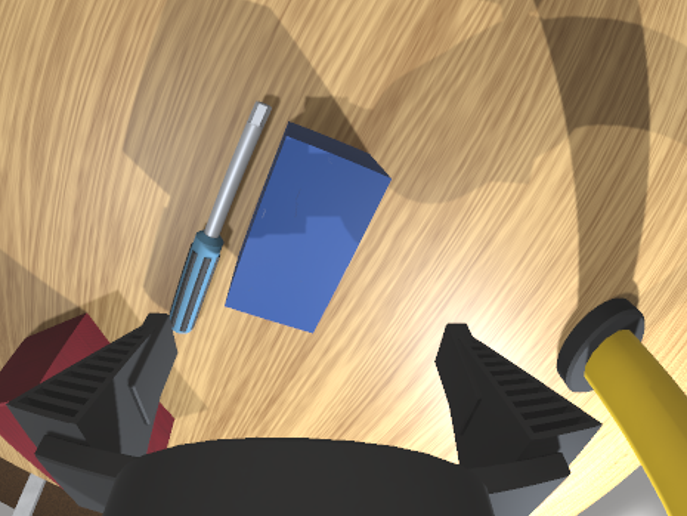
The screwdriver seen at (210, 238) appears at a camera distance of 0.17 m.
The segment joining the spot at (136, 314) and the screwdriver seen at (210, 238) has a length of 0.08 m.
In camera coordinates, the spot at (328, 55) has a depth of 0.15 m.
